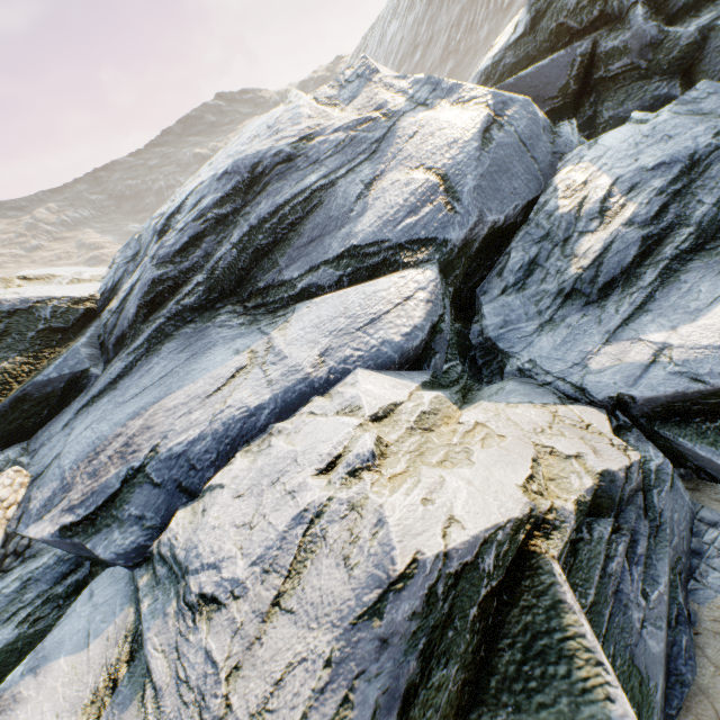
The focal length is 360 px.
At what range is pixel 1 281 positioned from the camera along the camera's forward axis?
504 inches

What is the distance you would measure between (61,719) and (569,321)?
331 inches

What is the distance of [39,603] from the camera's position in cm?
646

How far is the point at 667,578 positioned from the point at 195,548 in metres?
4.93

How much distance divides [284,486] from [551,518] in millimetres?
2468

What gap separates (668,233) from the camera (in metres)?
5.61

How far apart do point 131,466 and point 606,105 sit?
14725 millimetres

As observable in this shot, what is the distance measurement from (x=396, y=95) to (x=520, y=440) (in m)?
10.3

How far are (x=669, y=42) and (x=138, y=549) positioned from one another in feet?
50.0

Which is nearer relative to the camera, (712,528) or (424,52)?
(712,528)

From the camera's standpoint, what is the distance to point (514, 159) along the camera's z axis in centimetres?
754

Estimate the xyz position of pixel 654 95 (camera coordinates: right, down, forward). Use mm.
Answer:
(7380, -6646, 9031)

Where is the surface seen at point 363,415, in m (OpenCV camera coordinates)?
(0.04, 0.59, 3.82)

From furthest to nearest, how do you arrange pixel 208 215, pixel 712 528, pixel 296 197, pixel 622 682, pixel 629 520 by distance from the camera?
1. pixel 208 215
2. pixel 296 197
3. pixel 712 528
4. pixel 629 520
5. pixel 622 682

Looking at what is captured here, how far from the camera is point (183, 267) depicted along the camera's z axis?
973 centimetres

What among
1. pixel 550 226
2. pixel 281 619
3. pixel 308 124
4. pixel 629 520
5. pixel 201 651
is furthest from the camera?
pixel 308 124

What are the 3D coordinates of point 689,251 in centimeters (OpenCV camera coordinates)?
(495, -163, 541)

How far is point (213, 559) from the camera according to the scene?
3402mm

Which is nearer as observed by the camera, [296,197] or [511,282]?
[511,282]

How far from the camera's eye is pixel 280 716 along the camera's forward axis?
7.07ft

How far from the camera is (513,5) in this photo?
55.4 metres

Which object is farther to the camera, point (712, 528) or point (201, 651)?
point (712, 528)

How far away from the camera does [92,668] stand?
4289 mm
